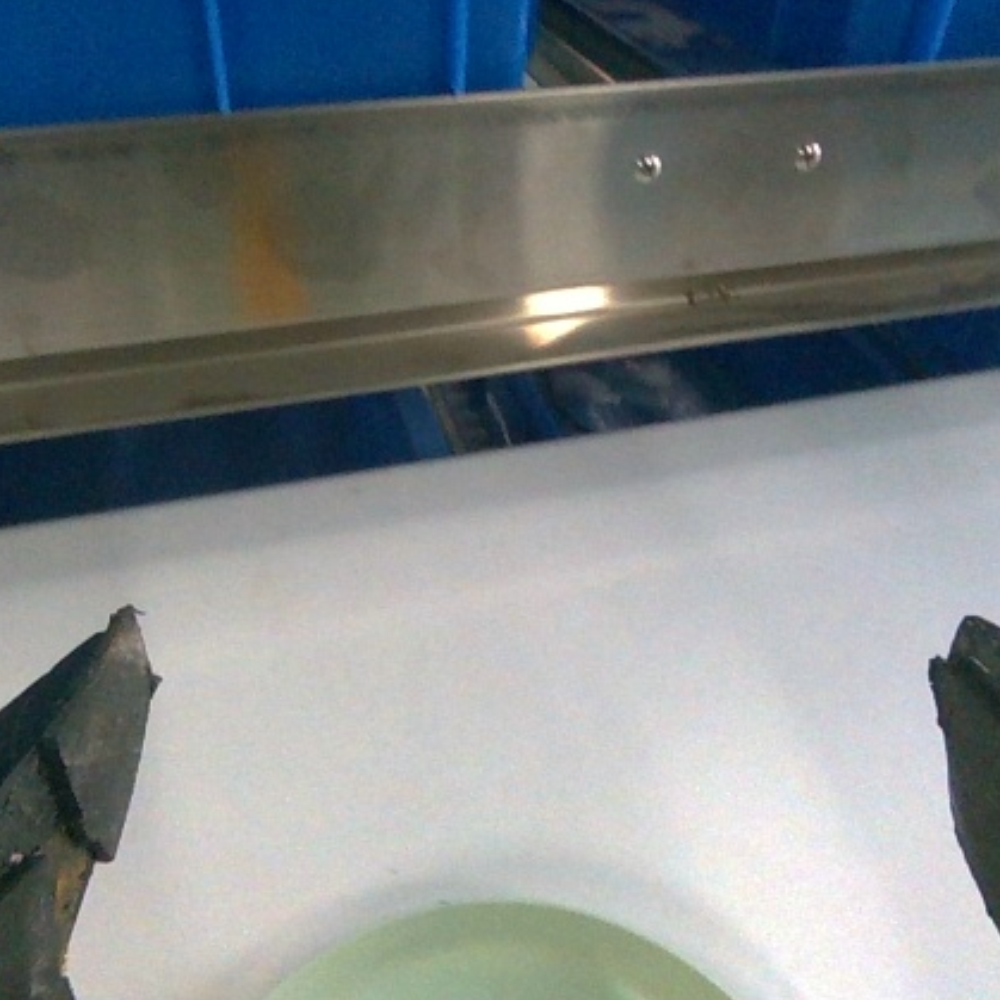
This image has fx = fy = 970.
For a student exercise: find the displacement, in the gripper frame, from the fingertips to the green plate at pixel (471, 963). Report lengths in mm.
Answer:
3 millimetres left; 197 millimetres down; 86 millimetres forward
